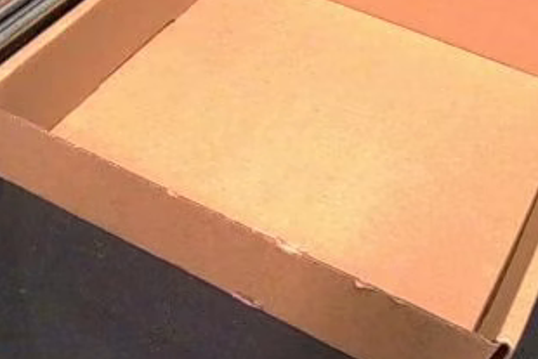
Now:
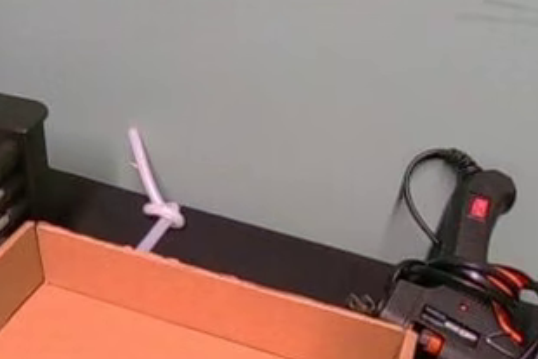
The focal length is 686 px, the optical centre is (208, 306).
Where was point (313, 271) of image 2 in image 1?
out of view
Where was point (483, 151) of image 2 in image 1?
out of view
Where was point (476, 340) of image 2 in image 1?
out of view
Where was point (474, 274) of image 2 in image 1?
out of view
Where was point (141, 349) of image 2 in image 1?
[338, 31]
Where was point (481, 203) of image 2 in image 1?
out of view
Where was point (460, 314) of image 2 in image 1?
out of view
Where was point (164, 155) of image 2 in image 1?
out of view
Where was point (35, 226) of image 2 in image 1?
out of view
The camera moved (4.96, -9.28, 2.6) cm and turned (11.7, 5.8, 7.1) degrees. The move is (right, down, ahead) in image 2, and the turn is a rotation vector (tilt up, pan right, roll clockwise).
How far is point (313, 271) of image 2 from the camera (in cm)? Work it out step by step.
In image 1: out of view, so can't triangulate
Depth ≈ 39.9 cm
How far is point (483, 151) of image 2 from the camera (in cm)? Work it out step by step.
In image 1: out of view, so can't triangulate
Depth ≈ 35.2 cm
